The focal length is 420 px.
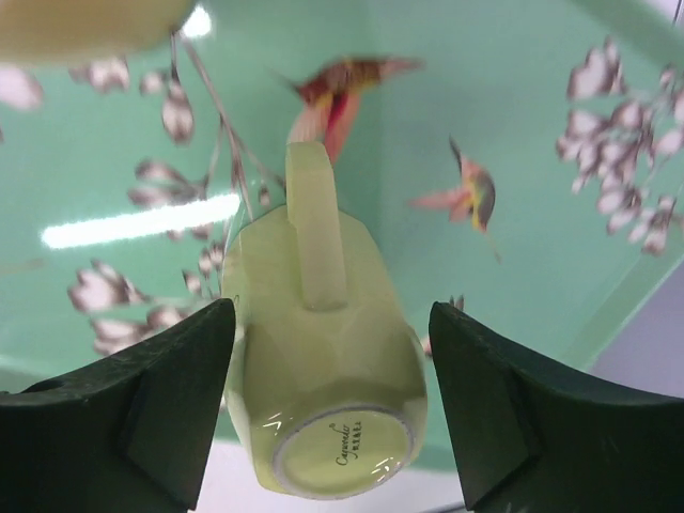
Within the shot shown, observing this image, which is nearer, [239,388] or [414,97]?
[239,388]

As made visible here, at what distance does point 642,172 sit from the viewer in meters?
0.240

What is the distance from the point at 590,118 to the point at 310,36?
15.0 centimetres

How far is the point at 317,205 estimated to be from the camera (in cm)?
14.6

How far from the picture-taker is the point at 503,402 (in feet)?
0.265

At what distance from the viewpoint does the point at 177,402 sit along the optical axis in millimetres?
93

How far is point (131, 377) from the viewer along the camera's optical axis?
7.7 centimetres

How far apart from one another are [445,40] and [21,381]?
28.4cm

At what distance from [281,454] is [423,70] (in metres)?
0.167

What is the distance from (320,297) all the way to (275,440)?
1.78 inches

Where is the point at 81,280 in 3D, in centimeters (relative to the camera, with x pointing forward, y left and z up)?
(21.1, 13.0, -1.3)

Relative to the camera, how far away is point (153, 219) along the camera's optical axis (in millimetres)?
202

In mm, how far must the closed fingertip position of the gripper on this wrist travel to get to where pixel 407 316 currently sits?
121

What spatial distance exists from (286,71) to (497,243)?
0.493ft

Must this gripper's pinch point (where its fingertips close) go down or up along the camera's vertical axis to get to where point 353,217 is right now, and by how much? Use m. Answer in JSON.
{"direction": "up", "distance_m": 0.038}

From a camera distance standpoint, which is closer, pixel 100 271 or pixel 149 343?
pixel 149 343

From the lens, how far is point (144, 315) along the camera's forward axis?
227 mm

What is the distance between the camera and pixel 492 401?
8.6 centimetres

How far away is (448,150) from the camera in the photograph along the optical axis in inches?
8.32

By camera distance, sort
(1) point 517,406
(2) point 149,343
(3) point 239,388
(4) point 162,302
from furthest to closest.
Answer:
(4) point 162,302 > (3) point 239,388 > (2) point 149,343 > (1) point 517,406

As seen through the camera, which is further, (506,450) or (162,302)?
(162,302)

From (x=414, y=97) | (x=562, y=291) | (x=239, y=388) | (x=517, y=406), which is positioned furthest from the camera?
(x=562, y=291)

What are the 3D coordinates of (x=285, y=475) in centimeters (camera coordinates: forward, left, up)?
(12.9, 1.7, -6.8)

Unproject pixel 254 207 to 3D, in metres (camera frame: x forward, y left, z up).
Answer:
(0.208, 0.042, 0.023)

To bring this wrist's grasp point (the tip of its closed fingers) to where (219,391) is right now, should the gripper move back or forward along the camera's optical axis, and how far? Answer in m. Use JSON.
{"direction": "back", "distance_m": 0.025}

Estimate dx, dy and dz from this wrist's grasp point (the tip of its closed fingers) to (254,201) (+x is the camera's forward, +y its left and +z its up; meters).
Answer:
(0.057, 0.039, 0.045)

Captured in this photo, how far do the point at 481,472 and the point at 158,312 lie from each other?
188 millimetres
